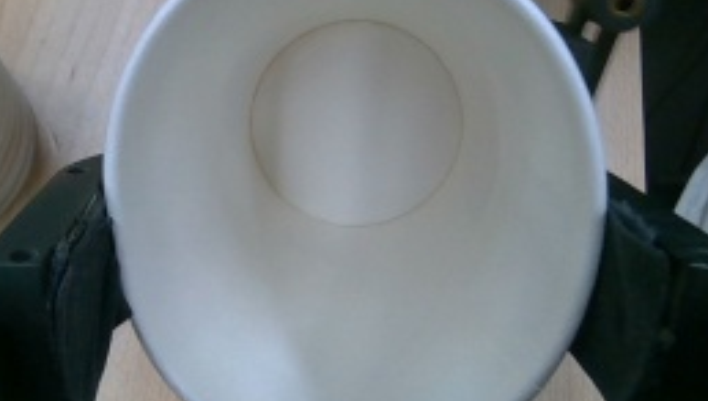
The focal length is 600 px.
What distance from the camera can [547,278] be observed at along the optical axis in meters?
0.090

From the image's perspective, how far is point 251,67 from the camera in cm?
11.1

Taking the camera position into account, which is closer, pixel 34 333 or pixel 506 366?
pixel 34 333

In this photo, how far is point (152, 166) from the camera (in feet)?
0.289

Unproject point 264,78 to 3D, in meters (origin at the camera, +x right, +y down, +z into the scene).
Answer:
(-0.019, -0.026, 0.127)

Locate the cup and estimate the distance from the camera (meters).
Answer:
[358,199], 0.144 meters

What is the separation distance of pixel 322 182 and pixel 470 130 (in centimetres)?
3.7

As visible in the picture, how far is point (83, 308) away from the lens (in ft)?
0.248

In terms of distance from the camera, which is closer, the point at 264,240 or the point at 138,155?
the point at 138,155

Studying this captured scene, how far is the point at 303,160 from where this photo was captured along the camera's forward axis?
0.459 feet

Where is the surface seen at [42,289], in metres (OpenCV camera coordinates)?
(-0.036, 0.010, 0.065)

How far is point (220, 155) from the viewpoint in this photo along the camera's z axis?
11.4 cm

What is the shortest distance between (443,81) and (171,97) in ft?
0.200

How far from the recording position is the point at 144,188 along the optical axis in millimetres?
87

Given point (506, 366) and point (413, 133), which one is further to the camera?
point (413, 133)

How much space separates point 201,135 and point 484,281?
53 mm

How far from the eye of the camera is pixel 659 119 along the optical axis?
0.826 ft
